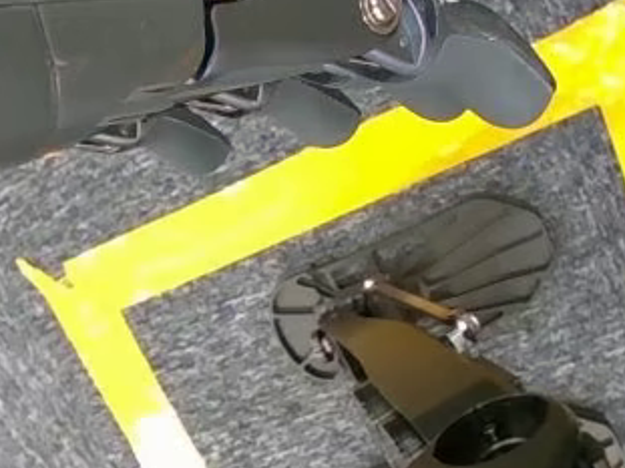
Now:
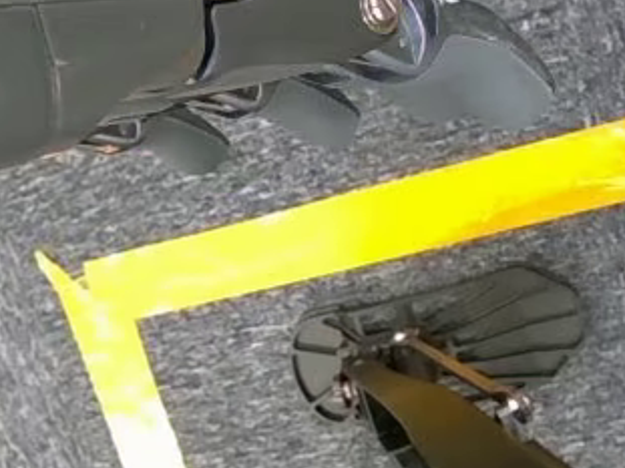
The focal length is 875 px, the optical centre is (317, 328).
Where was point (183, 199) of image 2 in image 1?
[145, 185]
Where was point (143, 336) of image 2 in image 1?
[132, 325]
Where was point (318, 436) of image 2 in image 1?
[315, 397]
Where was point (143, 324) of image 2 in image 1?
[129, 313]
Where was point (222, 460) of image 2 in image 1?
[227, 435]
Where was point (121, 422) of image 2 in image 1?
[126, 412]
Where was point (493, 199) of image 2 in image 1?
[442, 135]
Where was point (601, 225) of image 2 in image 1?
[553, 143]
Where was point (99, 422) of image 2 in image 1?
[105, 416]
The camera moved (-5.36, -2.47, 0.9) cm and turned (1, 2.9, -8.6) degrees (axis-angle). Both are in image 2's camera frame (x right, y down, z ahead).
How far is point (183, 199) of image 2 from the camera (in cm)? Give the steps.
In image 1: (145, 185)
Lens distortion: small
Without the rotation = (145, 185) rotated by (-1, -2.9, 8.6) degrees = (122, 172)
Disparity in x = 122 − 183 = -61 px
Pixels from centre = 122 − 317 = -195 px
Depth = (focal length × move right − pixels from centre × move ahead) / disparity = (875 × (-5.36) − (-195) × 0.9) / (-61) = (-4690 − (-175.5)) / (-61) = -4514.5 / (-61) = 74.0 cm
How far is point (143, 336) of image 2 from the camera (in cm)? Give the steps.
In image 1: (132, 325)
Lens distortion: small
Without the rotation = (132, 325) rotated by (-1, -2.9, 8.6) degrees = (87, 309)
Disparity in x = 87 − 143 = -56 px
Pixels from centre = 87 − 317 = -230 px
Depth = (focal length × move right − pixels from centre × move ahead) / disparity = (875 × (-5.36) − (-230) × 0.9) / (-56) = (-4690 − (-207)) / (-56) = -4483 / (-56) = 80.1 cm
